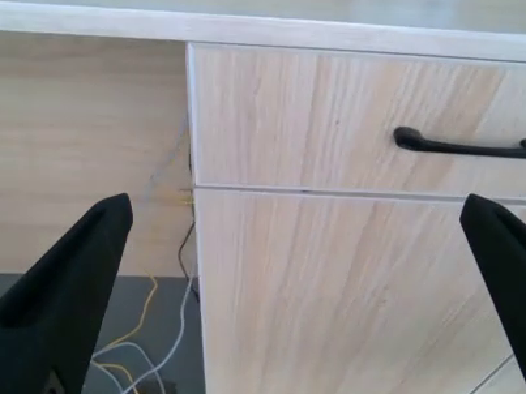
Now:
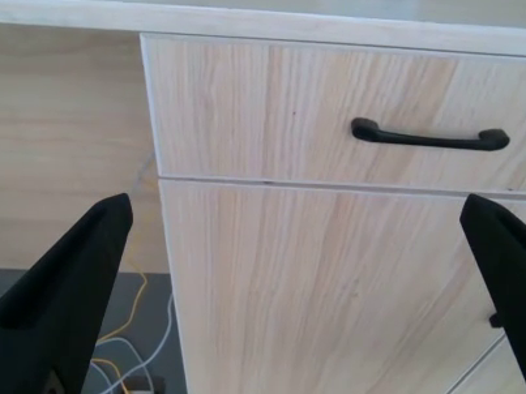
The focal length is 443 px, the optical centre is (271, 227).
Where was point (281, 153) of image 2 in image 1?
[321, 162]
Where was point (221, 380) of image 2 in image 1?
[241, 385]
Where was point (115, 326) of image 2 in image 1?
[126, 331]
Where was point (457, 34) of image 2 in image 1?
[507, 44]
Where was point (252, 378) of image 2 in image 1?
[273, 384]
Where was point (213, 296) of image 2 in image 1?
[240, 303]
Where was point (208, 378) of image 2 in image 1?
[228, 384]
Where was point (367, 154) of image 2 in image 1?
[407, 163]
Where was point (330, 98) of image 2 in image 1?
[375, 107]
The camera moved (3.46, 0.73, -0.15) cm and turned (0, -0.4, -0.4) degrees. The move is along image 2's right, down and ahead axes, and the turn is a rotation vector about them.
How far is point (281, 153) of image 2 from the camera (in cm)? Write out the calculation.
Same point in image 1: (321, 162)
Lens distortion: small
Without the rotation = (321, 162) rotated by (0, 0.4, 0.4) degrees = (325, 162)
Parallax in x = 325 - 281 = 44 px
Pixels from centre = 325 - 271 = 54 px
Depth = (focal length × move right - pixels from centre × move ahead) / parallax = (443 × 3.46 - 54 × (-0.15)) / 44 = (1532.78 - (-8.1)) / 44 = 1540.88 / 44 = 35.0 cm
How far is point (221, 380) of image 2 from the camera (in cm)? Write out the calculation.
Same point in image 1: (241, 385)
Lens distortion: small
Without the rotation = (241, 385) rotated by (0, 0.4, 0.4) degrees = (243, 385)
Parallax in x = 243 - 221 = 22 px
Pixels from centre = 243 - 271 = -28 px
Depth = (focal length × move right - pixels from centre × move ahead) / parallax = (443 × 3.46 - (-28) × (-0.15)) / 22 = (1532.78 - 4.2) / 22 = 1528.58 / 22 = 69.5 cm
